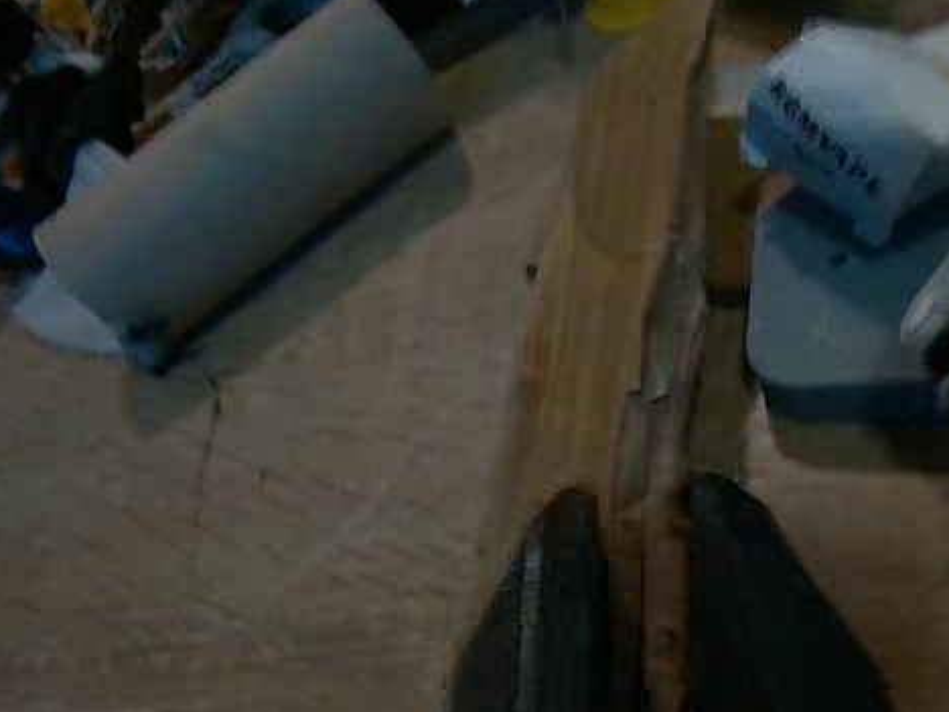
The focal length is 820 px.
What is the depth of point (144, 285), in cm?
20.8
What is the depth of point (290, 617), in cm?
15.9
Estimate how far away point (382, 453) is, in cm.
17.8
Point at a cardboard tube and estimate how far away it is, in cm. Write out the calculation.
Location: (339, 102)
Opposite edges: (84, 301), (410, 47)
Size in the image = sqrt((410 - 84)^2 + (301 - 47)^2) = 413 px
Physical size: about 10.6 cm
Distance = focal length * physical size / size in the image = 820 * 10.6 / 413 = 21.0 cm
